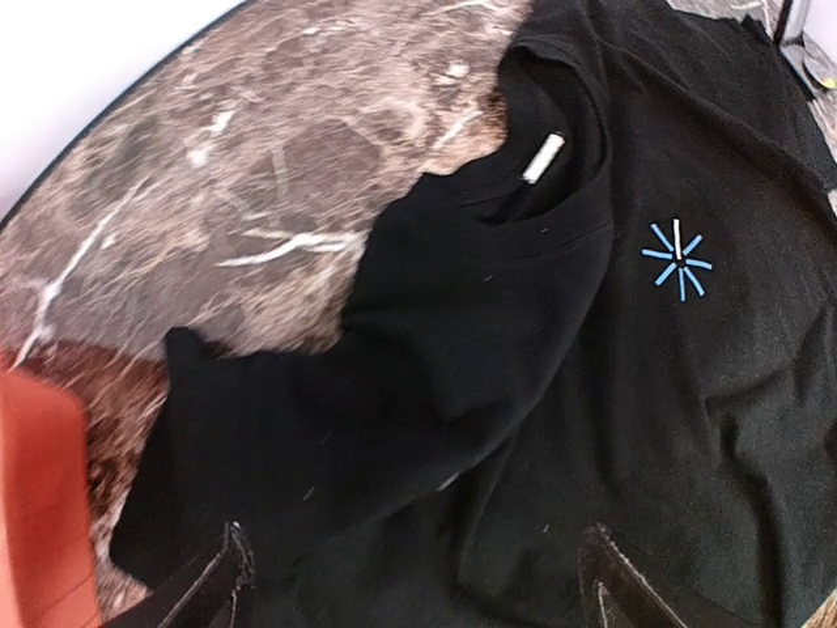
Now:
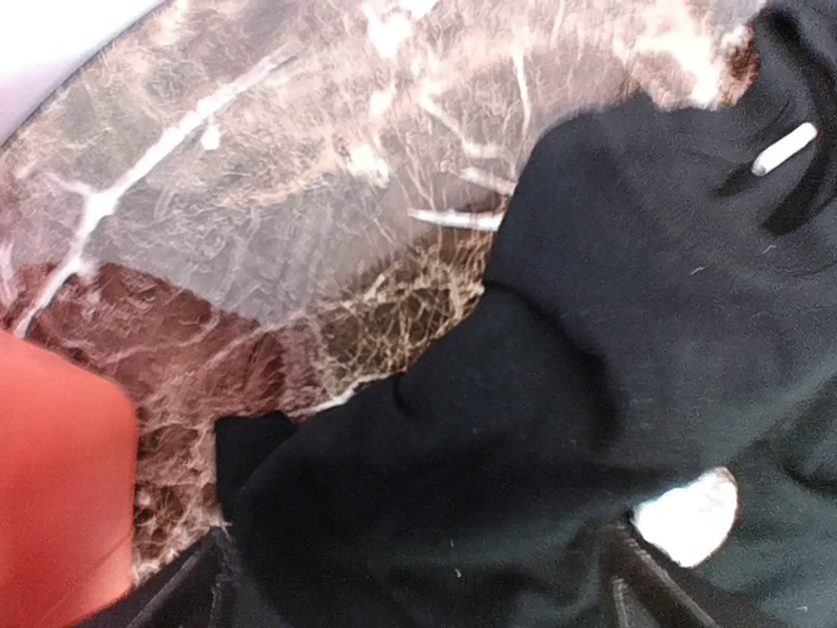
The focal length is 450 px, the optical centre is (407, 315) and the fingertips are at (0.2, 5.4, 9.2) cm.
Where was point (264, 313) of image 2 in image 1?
[147, 338]
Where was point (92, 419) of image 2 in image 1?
[60, 417]
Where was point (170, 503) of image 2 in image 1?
[109, 471]
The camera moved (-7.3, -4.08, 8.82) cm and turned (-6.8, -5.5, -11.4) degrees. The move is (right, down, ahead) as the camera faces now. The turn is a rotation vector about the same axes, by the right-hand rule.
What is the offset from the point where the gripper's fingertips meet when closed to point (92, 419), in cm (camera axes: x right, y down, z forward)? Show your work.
In image 1: (60, 417)
Lens distortion: too large to triangulate
Depth by eye ≈ 10.8 cm
Right of the camera ≈ -9.3 cm
Down from the camera ≈ 3.1 cm
From the fingertips = (right, down, depth) - fingertips = (-9.3, 3.1, 10.8) - (0.2, 5.4, 9.2) = (-9.5, -2.3, 1.6) cm
Is that point where the fingertips would close? no
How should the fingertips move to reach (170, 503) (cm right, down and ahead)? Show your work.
In image 1: (109, 471)
Lens distortion: large, but it mostly cancels out here
Corrected for the turn = (109, 471) rotated by (6.8, 5.5, 11.4) degrees = (156, 354)
Parallax in y = 354 - 503 = -149 px
Pixels from centre = 354 - 315 = 39 px
Depth = (focal length × move down - pixels from centre × move ahead) / parallax = (450 × (-4.08) - 39 × 8.82) / (-149) = (-1836 - 343.98) / (-149) = -2179.98 / (-149) = 14.6 cm
Right of the camera ≈ -9.1 cm
Down from the camera ≈ 7.2 cm
From the fingertips = (right, down, depth) - fingertips = (-9.1, 7.2, 14.6) - (0.2, 5.4, 9.2) = (-9.3, 1.8, 5.4) cm
Is that point where the fingertips would close? no
